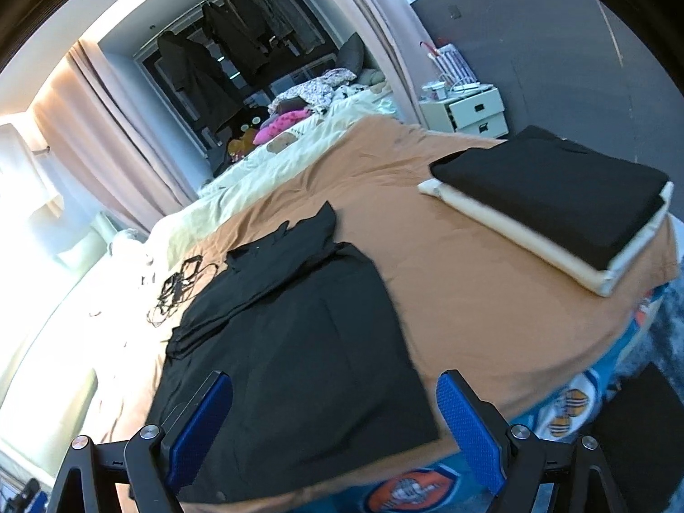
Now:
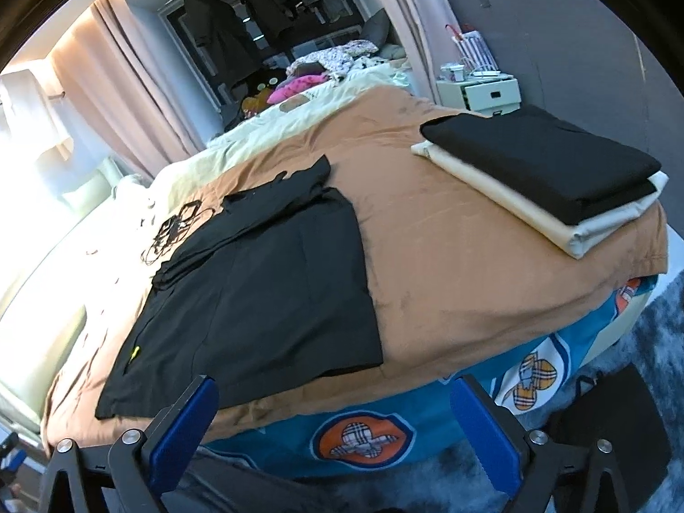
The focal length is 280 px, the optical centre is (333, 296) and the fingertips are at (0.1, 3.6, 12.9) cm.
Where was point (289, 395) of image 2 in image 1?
[346, 476]
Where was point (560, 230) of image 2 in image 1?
[592, 275]
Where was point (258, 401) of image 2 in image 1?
[315, 484]
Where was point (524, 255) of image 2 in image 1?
[558, 303]
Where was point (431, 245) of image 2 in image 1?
[466, 304]
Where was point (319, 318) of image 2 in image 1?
[369, 403]
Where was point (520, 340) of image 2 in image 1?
[560, 384]
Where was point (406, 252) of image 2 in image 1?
[442, 315]
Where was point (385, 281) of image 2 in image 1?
[427, 351]
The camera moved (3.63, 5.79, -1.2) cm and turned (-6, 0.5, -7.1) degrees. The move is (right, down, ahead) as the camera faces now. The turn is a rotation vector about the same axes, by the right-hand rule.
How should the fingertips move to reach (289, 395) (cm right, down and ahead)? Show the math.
Match in image 1: (346, 476)
Lens distortion: too large to triangulate
Depth ≈ 28.0 cm
Right of the camera ≈ -4.6 cm
Down from the camera ≈ 10.5 cm
From the fingertips = (right, down, depth) - fingertips = (-4.6, 10.5, 28.0) - (0.1, 3.6, 12.9) = (-4.7, 6.9, 15.1) cm
Is that point where the fingertips would close? no
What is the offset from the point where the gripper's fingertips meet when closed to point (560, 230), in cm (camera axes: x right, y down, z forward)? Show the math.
Match in image 1: (592, 275)
Lens distortion: too large to triangulate
Depth ≈ 21.1 cm
Right of the camera ≈ 23.3 cm
Down from the camera ≈ -6.8 cm
From the fingertips = (right, down, depth) - fingertips = (23.3, -6.8, 21.1) - (0.1, 3.6, 12.9) = (23.2, -10.4, 8.2) cm
Is that point where the fingertips would close? no
